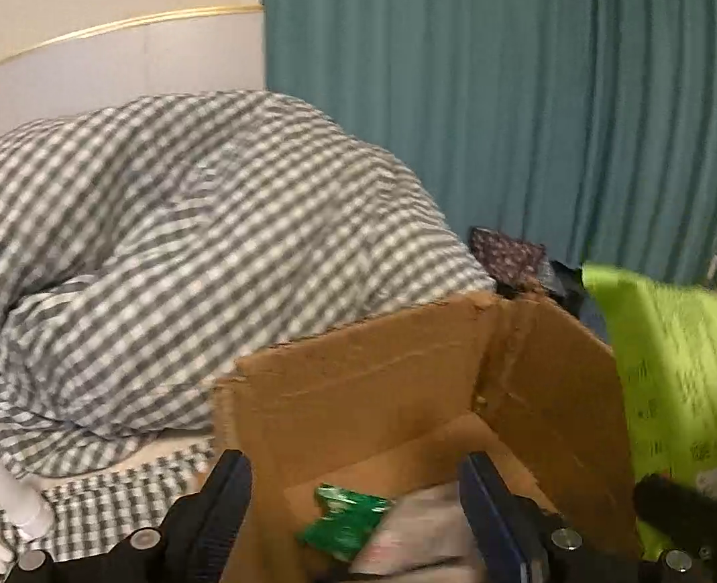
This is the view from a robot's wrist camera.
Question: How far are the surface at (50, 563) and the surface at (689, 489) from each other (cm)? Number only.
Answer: 17.5

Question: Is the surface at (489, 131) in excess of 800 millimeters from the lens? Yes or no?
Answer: Yes

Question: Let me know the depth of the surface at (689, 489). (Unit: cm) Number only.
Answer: 8.8

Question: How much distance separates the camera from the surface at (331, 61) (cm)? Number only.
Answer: 119.9

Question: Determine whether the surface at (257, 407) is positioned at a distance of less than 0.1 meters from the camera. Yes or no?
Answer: No

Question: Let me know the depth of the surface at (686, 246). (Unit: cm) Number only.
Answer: 146.0

